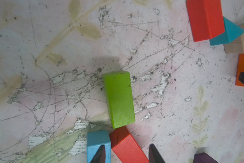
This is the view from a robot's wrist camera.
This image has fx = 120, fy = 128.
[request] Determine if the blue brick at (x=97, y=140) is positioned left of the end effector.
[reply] Yes.
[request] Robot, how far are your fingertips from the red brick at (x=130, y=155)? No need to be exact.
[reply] 7 centimetres.
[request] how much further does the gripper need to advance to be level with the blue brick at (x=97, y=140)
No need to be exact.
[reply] 4 centimetres.
